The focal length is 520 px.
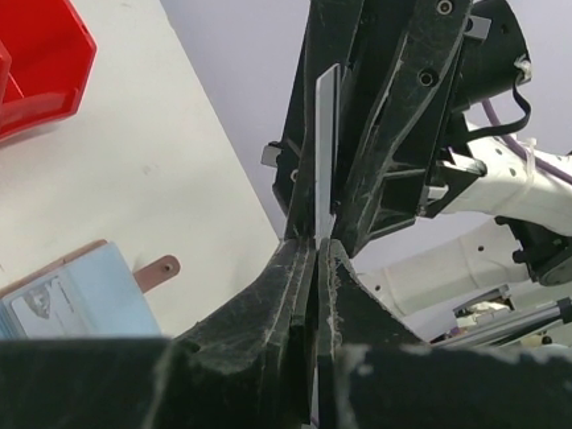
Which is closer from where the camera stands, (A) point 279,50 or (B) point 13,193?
(B) point 13,193

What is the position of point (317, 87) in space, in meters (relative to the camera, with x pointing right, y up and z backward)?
(0.010, 0.041, -0.163)

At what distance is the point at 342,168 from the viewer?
187 mm

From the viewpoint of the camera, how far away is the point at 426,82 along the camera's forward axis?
0.609 feet

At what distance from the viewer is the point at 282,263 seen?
0.382 ft

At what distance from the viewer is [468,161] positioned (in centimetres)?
34.5

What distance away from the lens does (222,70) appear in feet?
2.734

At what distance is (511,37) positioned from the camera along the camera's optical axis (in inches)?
10.18

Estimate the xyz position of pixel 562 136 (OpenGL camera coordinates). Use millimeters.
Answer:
(428, 121, -754)

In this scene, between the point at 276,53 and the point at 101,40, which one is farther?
the point at 276,53

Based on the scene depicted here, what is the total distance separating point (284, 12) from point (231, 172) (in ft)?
0.867

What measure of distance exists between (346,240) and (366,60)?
70 mm

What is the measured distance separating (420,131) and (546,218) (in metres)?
0.271

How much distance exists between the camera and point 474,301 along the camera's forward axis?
91.2 centimetres

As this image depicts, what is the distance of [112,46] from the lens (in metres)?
0.614

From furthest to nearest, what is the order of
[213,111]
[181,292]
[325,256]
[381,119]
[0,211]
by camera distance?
[213,111]
[181,292]
[0,211]
[381,119]
[325,256]

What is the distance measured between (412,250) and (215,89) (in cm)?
42.9

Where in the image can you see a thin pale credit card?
(326, 148)
